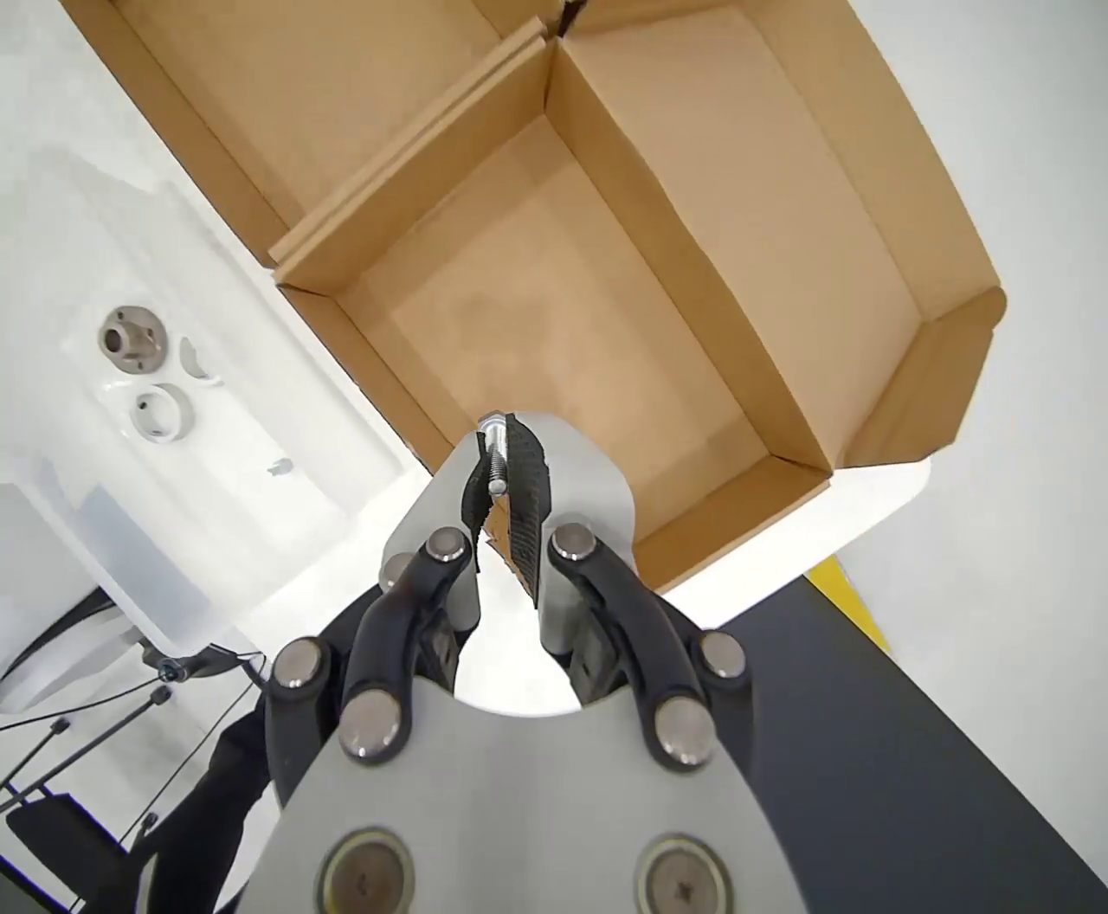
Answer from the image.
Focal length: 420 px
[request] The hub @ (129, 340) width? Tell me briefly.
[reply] For the hub @ (129, 340), the width is 4.9 centimetres.
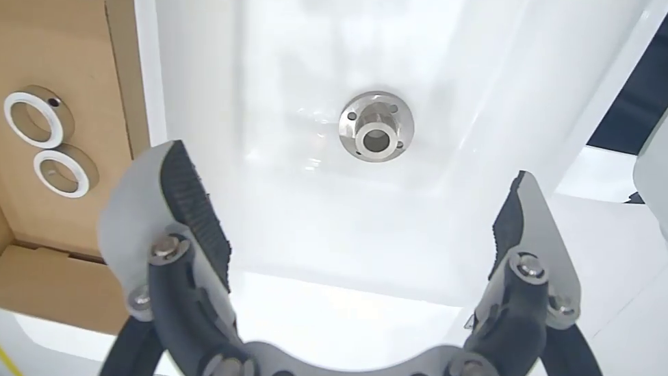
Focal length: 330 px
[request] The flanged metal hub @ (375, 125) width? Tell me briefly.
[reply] For the flanged metal hub @ (375, 125), the width is 5.6 centimetres.
